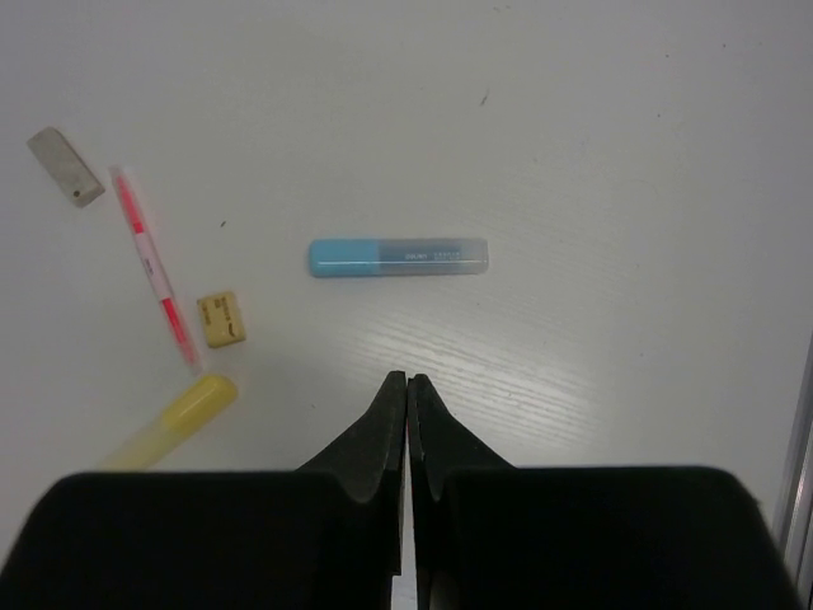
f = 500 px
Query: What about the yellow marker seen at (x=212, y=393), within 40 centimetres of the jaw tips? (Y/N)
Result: Y
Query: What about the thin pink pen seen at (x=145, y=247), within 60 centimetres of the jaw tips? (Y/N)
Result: Y
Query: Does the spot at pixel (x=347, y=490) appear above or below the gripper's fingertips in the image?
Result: below
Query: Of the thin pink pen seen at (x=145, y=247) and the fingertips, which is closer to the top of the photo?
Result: the thin pink pen seen at (x=145, y=247)
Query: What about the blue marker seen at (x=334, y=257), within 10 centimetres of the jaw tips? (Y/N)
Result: N
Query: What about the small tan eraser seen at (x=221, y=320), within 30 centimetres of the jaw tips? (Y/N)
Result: Y
